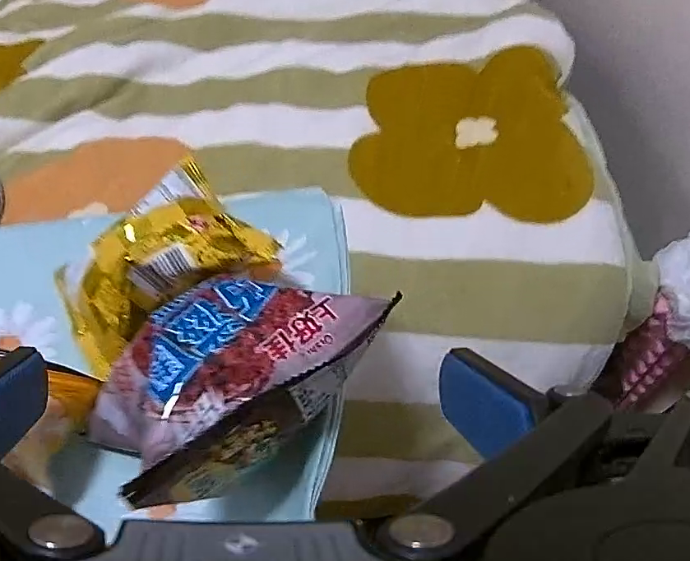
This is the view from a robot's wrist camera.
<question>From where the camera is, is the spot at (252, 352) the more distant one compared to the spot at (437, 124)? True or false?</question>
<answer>False.</answer>
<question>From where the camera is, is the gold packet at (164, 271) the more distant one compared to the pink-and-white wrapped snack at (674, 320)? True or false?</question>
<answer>False.</answer>
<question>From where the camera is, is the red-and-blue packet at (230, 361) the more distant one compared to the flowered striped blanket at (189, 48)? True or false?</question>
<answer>False.</answer>
